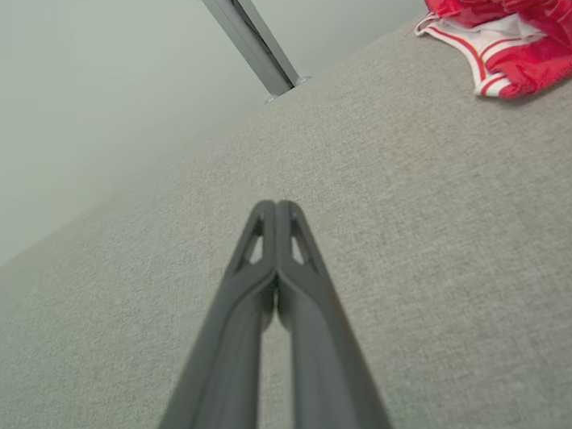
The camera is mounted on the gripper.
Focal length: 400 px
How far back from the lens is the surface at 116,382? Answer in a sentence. Measured from the camera, the surface at 116,382 is 10.4 inches away.
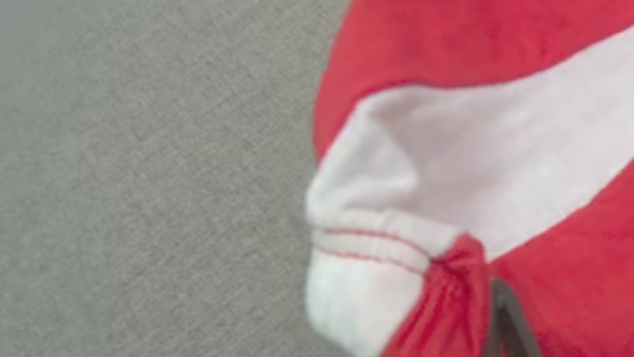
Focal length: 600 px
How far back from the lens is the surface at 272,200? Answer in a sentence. Measured from the camera, the surface at 272,200 is 7.3 inches away.
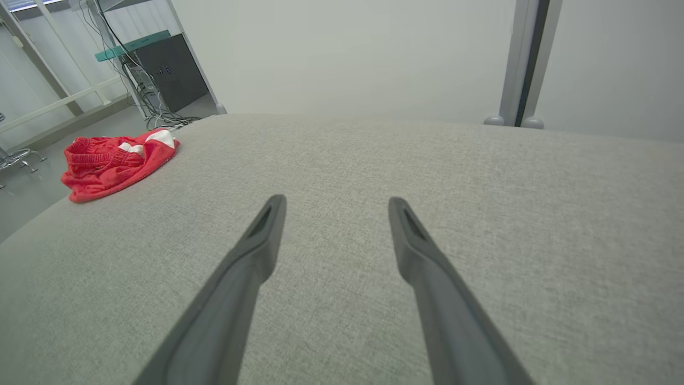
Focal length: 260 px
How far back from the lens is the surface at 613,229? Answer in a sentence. Measured from the camera, the surface at 613,229 is 6.5 inches away.
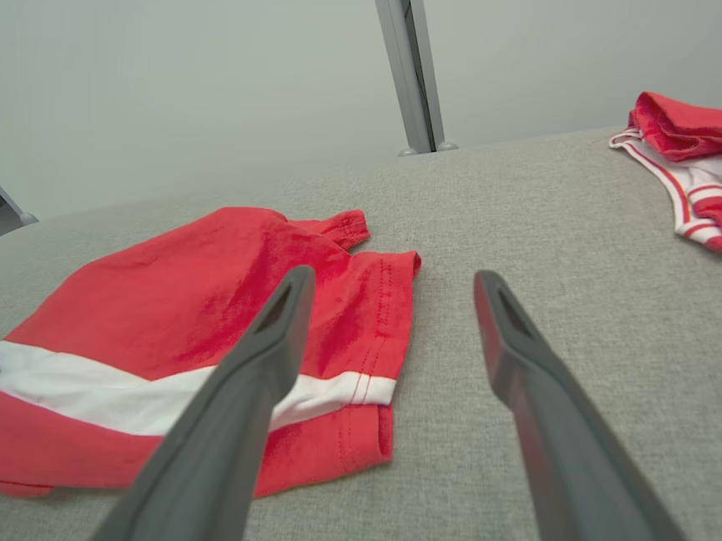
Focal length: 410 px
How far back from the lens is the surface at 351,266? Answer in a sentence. Measured from the camera, the surface at 351,266 is 9.1 inches away.
